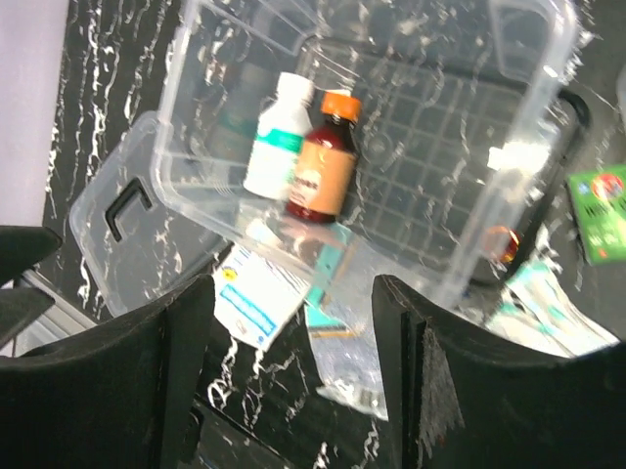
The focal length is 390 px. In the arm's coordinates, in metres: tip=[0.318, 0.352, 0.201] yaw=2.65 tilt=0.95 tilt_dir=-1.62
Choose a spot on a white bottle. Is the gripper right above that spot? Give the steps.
White bottle: at (284, 127)
Spot straight below the gripper: (415, 249)
Error right in the image ≈ -0.092 m
Error up in the image ≈ 0.096 m
Image right, in the arm's axes = (cos(yaw), sin(yaw)) = (cos(2.65), sin(2.65)) = (-0.882, 0.472)
Image up, in the arm's axes = (-sin(yaw), cos(yaw)) = (-0.472, -0.882)
Move = error right · image right + error up · image up = -0.092 · (-0.882, 0.472) + 0.096 · (-0.472, -0.882) = (0.036, -0.128) m
Goal = tip + move = (0.318, 0.352) + (0.036, -0.128) = (0.354, 0.224) m
Distance to move = √(0.036² + (-0.128)²) = 0.133 m
Lined up (within 0.02 m)? 0.133 ≥ 0.02, so no
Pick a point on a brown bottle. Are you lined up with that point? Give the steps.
Brown bottle: at (327, 161)
Spot straight below the gripper: (415, 249)
Error right in the image ≈ -0.055 m
Error up in the image ≈ 0.067 m
Image right, in the arm's axes = (cos(yaw), sin(yaw)) = (cos(2.65), sin(2.65)) = (-0.882, 0.472)
Image up, in the arm's axes = (-sin(yaw), cos(yaw)) = (-0.472, -0.882)
Move = error right · image right + error up · image up = -0.055 · (-0.882, 0.472) + 0.067 · (-0.472, -0.882) = (0.017, -0.085) m
Goal = tip + move = (0.318, 0.352) + (0.017, -0.085) = (0.335, 0.267) m
Distance to move = √(0.017² + (-0.085)²) = 0.087 m
Lined up (within 0.02 m)? 0.087 ≥ 0.02, so no
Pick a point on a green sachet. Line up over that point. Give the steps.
Green sachet: at (597, 191)
Spot straight below the gripper: (415, 249)
Error right in the image ≈ 0.115 m
Error up in the image ≈ 0.041 m
Image right, in the arm's axes = (cos(yaw), sin(yaw)) = (cos(2.65), sin(2.65)) = (-0.882, 0.472)
Image up, in the arm's axes = (-sin(yaw), cos(yaw)) = (-0.472, -0.882)
Move = error right · image right + error up · image up = 0.115 · (-0.882, 0.472) + 0.041 · (-0.472, -0.882) = (-0.121, 0.018) m
Goal = tip + move = (0.318, 0.352) + (-0.121, 0.018) = (0.197, 0.370) m
Distance to move = √((-0.121)² + 0.018²) = 0.122 m
Lined up before the move (within 0.02 m)? 0.122 ≥ 0.02, so no
